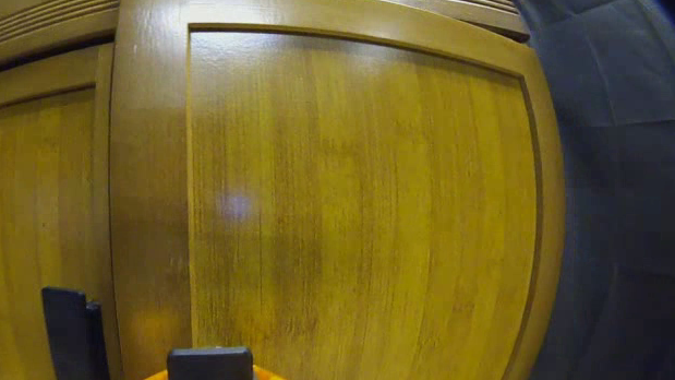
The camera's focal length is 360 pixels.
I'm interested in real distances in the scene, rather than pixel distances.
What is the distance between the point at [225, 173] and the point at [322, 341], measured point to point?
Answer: 11.3 cm
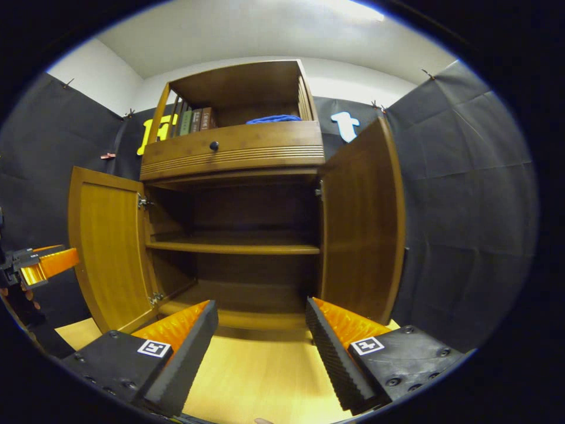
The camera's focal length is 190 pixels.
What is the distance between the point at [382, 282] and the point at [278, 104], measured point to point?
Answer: 101.9 cm
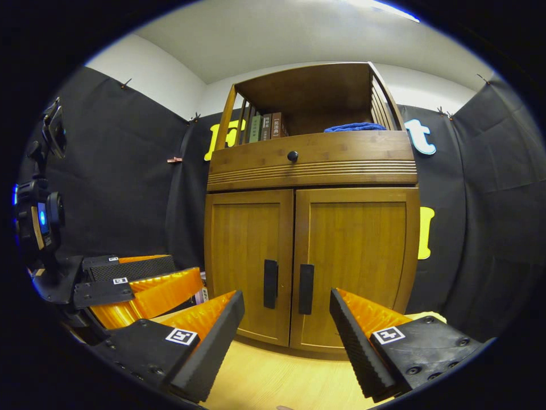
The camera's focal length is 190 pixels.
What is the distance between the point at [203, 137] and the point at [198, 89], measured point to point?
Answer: 115.6 cm
